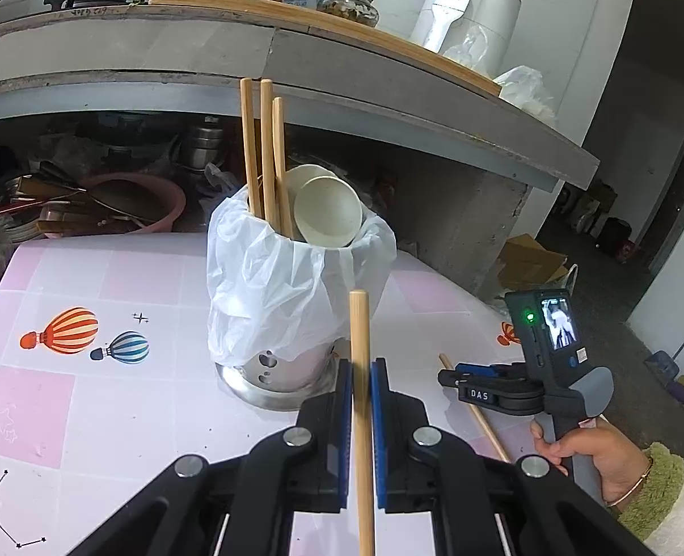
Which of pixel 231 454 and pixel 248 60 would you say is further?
pixel 248 60

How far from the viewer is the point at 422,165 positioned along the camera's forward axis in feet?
2.21

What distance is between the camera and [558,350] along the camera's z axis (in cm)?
23.1

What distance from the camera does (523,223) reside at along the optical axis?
138.6cm

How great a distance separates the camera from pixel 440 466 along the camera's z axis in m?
0.06

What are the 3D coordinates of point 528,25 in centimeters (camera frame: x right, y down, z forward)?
(60.7, -85.5, 81.4)

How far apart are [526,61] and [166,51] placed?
1155 millimetres

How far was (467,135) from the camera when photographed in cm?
39.9

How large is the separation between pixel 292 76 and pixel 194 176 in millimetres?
495

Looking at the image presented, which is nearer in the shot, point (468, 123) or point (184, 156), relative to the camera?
point (468, 123)

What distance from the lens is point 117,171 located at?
1.983 ft

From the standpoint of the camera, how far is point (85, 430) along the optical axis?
20.6 cm

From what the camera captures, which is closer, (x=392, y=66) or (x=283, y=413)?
(x=283, y=413)

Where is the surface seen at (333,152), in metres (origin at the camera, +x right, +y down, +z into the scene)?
(-0.026, -0.333, 0.884)

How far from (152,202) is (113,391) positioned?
41.2 centimetres

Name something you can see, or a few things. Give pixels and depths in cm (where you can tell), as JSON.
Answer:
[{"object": "chopstick", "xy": [363, 468]}, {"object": "holder", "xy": [298, 287], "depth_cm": 20.8}]

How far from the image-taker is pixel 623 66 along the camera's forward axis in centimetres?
275.5

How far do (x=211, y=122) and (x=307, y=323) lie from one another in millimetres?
667
